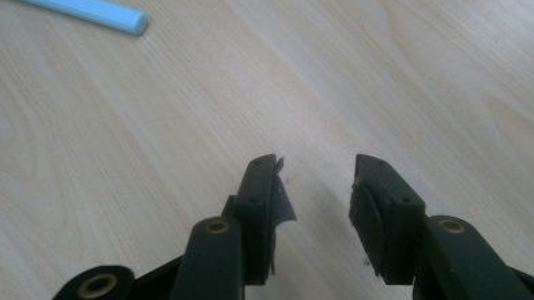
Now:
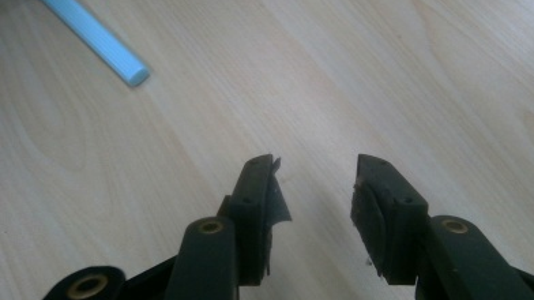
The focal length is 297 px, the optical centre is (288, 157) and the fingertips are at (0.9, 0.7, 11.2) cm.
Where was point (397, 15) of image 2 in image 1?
[358, 5]
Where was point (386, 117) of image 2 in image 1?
[351, 110]
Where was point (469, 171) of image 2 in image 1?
[438, 160]
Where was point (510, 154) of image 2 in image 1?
[477, 141]
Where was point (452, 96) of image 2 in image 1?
[417, 84]
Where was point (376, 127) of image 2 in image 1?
[343, 120]
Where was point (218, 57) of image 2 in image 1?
[175, 54]
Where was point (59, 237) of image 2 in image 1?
[7, 251]
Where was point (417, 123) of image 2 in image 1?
[383, 114]
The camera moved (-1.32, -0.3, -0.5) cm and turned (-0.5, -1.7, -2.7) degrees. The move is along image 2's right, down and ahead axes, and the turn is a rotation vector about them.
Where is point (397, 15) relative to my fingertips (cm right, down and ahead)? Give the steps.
Same point in image 1: (358, 5)
Lens distortion: small
Corrected for the turn = (358, 5) rotated by (0.5, 1.7, 2.7) degrees = (375, 4)
Parallax in x = 375 − 397 = -22 px
Pixels from centre = 375 − 288 = 87 px
Depth = (focal length × move right − pixels from centre × move ahead) / parallax = (297 × (-1.32) − 87 × (-0.5)) / (-22) = (-392.04 − (-43.5)) / (-22) = -348.54 / (-22) = 15.8 cm
Right of the camera = (x − centre x) × depth / focal length = (397 − 288) × 15.8 / 297 = 5.8 cm
Down from the camera = (y − centre y) × depth / focal length = (15 − 157) × 15.8 / 297 = -7.6 cm
Offset = (right, down, depth) − fingertips = (5.8, -7.6, 15.8) − (0.9, 0.7, 11.2) = (4.9, -8.3, 4.6) cm
Between the fingers? no
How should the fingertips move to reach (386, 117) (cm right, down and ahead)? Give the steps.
Same point in image 1: (351, 110)
Lens distortion: small
Corrected for the turn = (351, 110) rotated by (0.5, 1.7, 2.7) degrees = (363, 110)
Parallax in x = 363 − 386 = -23 px
Pixels from centre = 363 − 288 = 75 px
Depth = (focal length × move right − pixels from centre × move ahead) / parallax = (297 × (-1.32) − 75 × (-0.5)) / (-23) = (-392.04 − (-37.5)) / (-23) = -354.54 / (-23) = 15.4 cm
Right of the camera = (x − centre x) × depth / focal length = (386 − 288) × 15.4 / 297 = 5.1 cm
Down from the camera = (y − centre y) × depth / focal length = (117 − 157) × 15.4 / 297 = -2.1 cm
Offset = (right, down, depth) − fingertips = (5.1, -2.1, 15.4) − (0.9, 0.7, 11.2) = (4.2, -2.8, 4.2) cm
Between the fingers? no
